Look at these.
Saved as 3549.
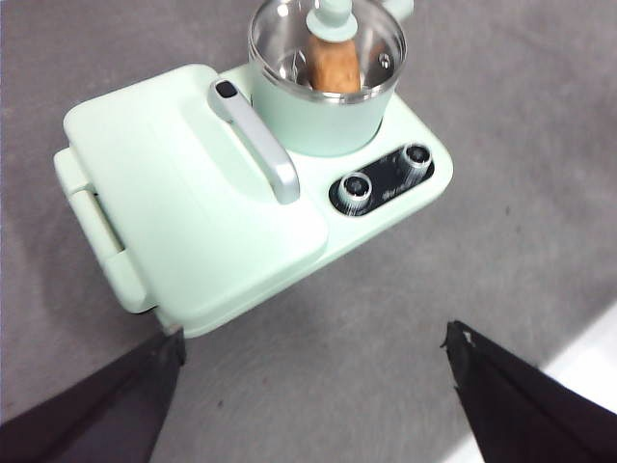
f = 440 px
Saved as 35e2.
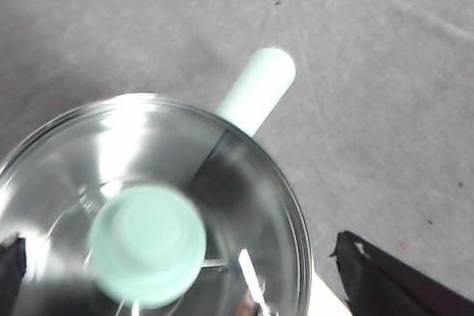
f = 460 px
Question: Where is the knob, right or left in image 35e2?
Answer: left

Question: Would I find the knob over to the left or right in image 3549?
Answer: right

